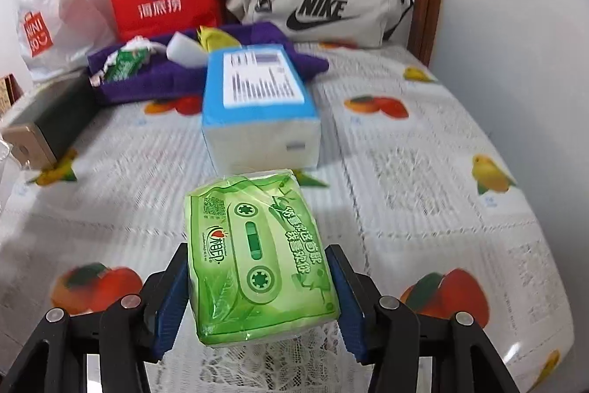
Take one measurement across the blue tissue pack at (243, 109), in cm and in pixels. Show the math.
Real size ≈ 8.7 cm
Endpoints: (202, 113), (314, 103)
Size in the image = sqrt((314 - 202)^2 + (113 - 103)^2) = 112 px
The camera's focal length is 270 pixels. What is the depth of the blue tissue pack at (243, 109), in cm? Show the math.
Distance from the camera = focal length * real size / size in the image = 270 * 8.7 / 112 = 21.0 cm
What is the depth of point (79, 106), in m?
0.278
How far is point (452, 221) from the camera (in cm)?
18.3
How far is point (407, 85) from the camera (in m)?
0.350
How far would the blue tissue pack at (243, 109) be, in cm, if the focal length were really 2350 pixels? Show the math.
Distance from the camera = focal length * real size / size in the image = 2350 * 8.7 / 112 = 182.5 cm
